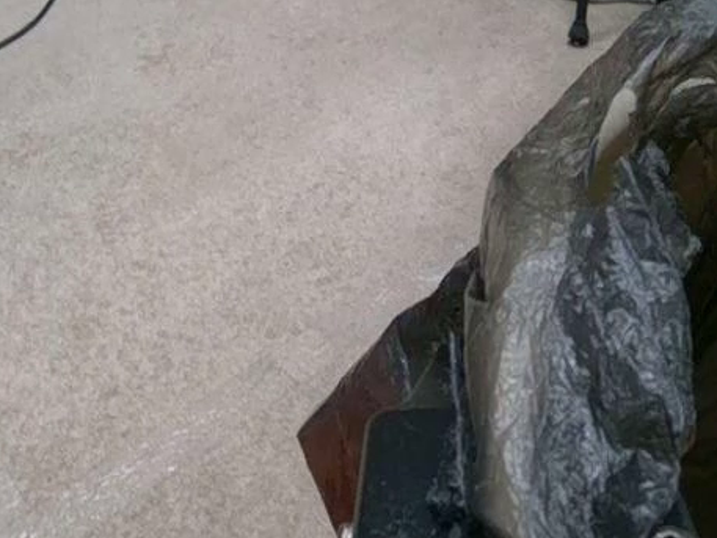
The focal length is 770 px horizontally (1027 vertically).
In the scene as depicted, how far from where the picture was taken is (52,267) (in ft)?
2.746

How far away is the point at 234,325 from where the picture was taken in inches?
29.98

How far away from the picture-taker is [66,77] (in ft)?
3.648

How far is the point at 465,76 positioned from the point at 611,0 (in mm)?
326

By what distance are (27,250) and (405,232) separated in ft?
1.331

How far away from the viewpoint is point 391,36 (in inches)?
46.22

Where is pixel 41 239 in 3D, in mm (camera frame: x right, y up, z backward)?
(-341, 23, -872)

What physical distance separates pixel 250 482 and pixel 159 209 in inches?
13.67

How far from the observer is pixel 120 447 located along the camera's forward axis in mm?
667

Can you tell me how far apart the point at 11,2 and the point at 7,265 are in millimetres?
569

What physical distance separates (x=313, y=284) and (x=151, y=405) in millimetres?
186

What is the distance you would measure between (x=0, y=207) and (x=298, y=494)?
0.496 m

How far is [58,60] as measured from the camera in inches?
45.21

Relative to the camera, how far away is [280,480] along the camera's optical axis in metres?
0.631

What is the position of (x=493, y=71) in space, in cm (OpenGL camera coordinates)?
(19.6, 21.1, -109.8)

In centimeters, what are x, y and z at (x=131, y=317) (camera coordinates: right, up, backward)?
(-22.0, -3.7, -77.7)

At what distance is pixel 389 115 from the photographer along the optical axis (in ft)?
3.336

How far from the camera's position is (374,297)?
0.776m
